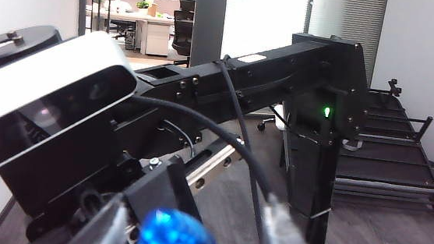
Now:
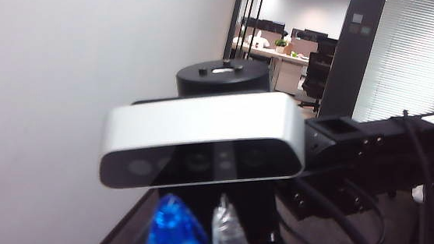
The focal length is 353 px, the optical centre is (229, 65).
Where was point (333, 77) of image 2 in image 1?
[196, 33]
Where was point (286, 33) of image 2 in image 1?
out of view
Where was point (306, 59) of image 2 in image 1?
[172, 18]
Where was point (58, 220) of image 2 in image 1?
out of view
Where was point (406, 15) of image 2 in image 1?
out of view
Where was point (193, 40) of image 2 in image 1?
[34, 13]
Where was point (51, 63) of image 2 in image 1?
out of view
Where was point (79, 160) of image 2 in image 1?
out of view
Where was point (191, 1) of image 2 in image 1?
out of view
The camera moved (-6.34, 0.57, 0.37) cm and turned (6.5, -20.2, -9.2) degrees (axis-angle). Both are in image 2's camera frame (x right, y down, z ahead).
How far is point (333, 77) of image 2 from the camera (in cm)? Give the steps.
Same point in image 1: (196, 33)
Lens distortion: small
Without the rotation = (196, 33) rotated by (-6.5, 20.2, 9.2) degrees = (325, 78)
Shift in x = 325 - 333 = -8 px, too small to triangulate
Depth: about 345.5 cm
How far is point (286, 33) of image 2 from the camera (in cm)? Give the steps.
Same point in image 1: out of view, so can't triangulate
Depth: about 413.1 cm
